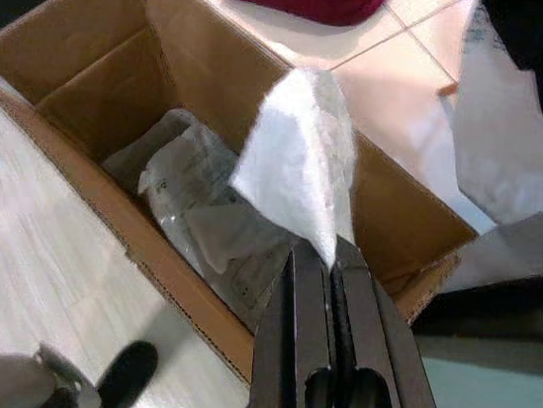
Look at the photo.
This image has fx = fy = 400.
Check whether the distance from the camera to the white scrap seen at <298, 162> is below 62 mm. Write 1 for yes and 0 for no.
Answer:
0
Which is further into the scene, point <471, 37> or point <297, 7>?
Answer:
point <297, 7>
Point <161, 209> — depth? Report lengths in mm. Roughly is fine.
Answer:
508
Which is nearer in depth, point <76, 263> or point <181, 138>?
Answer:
point <181, 138>
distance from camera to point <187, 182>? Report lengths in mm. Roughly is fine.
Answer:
551
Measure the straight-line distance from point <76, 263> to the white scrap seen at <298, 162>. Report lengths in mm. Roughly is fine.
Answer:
711
